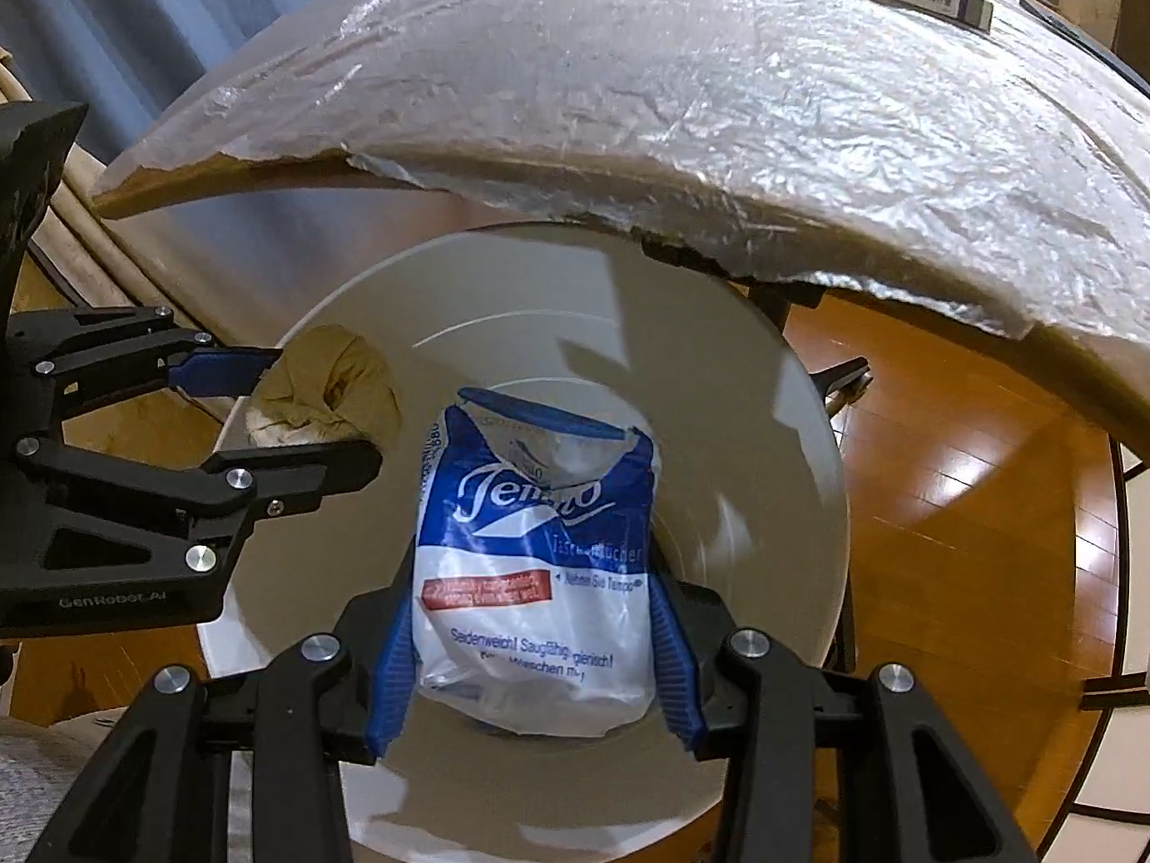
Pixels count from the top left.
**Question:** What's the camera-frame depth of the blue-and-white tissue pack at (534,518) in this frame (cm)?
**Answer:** 10.3 cm or so.

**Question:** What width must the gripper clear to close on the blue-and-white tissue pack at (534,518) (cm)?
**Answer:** Around 4.7 cm, I'd say.

